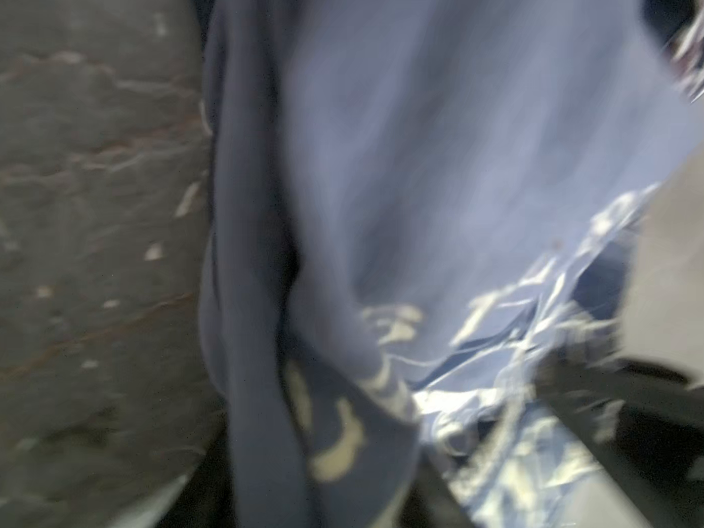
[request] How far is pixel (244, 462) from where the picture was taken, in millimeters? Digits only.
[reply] 68
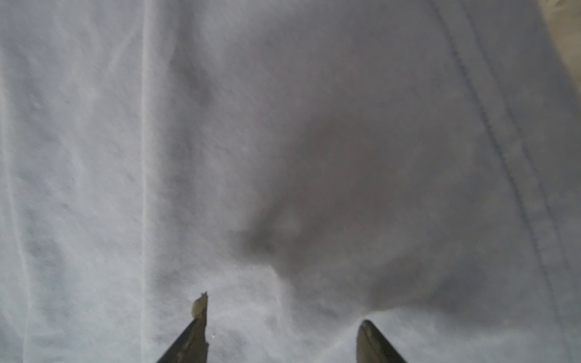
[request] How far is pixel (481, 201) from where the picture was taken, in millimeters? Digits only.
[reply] 90
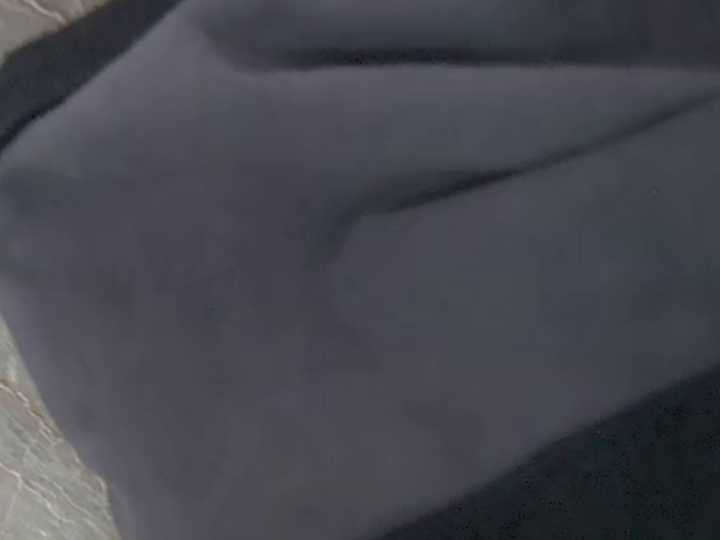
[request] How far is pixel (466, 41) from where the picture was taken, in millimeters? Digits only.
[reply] 103
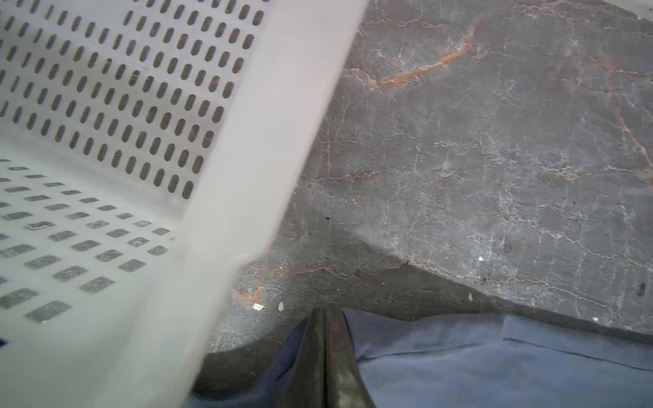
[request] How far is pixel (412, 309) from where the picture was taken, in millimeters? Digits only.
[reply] 146
